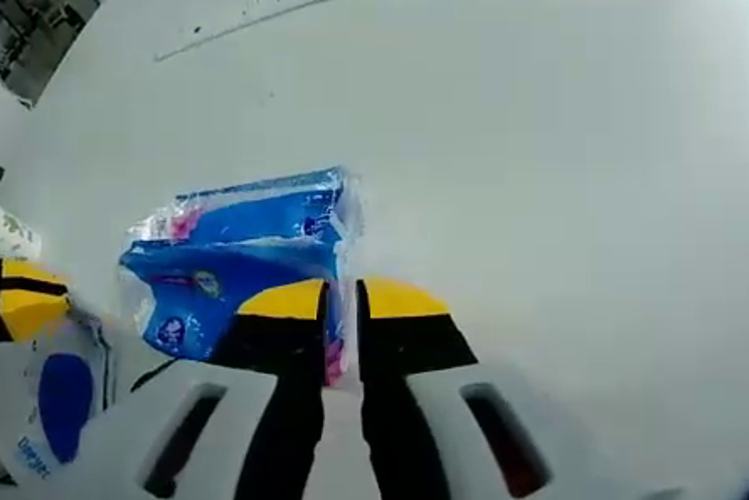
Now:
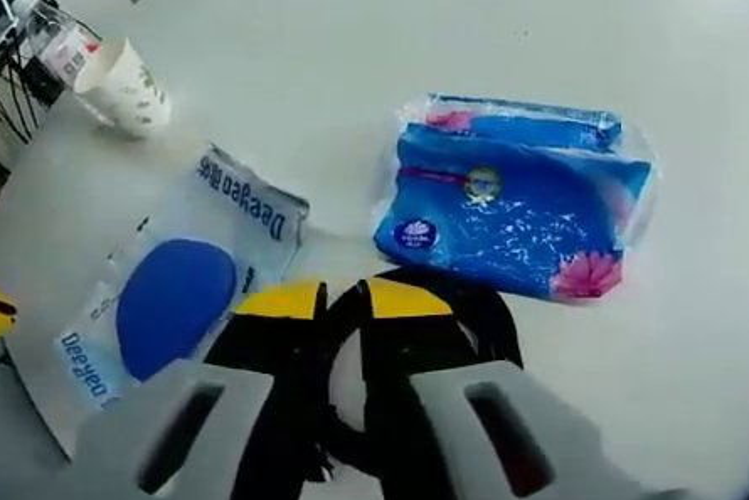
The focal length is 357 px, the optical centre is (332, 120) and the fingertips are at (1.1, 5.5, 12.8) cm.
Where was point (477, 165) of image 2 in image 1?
[193, 267]
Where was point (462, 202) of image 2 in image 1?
[197, 299]
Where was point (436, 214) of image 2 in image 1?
[182, 312]
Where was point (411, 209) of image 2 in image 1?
[166, 310]
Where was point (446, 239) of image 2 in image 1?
[193, 333]
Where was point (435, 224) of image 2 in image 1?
[183, 321]
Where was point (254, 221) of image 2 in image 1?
[83, 332]
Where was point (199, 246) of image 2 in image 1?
[67, 357]
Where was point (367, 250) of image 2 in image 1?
[151, 346]
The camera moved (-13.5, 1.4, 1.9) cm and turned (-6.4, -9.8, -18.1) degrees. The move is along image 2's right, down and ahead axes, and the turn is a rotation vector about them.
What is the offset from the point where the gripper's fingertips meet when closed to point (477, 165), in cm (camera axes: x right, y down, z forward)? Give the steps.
Match in image 1: (193, 267)
Lens distortion: too large to triangulate
Depth ≈ 16.8 cm
Right of the camera ≈ 7.3 cm
Down from the camera ≈ 2.3 cm
From the fingertips = (right, down, depth) - fingertips = (7.3, 2.3, 16.8) - (1.1, 5.5, 12.8) = (6.2, -3.2, 4.0) cm
Would closing now pinch that exact spot? no
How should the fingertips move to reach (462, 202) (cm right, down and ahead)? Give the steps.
Match in image 1: (197, 299)
Lens distortion: too large to triangulate
Depth ≈ 17.1 cm
Right of the camera ≈ 6.6 cm
Down from the camera ≈ 4.2 cm
From the fingertips = (right, down, depth) - fingertips = (6.6, 4.2, 17.1) - (1.1, 5.5, 12.8) = (5.5, -1.3, 4.3) cm
Would closing now pinch that exact spot? no
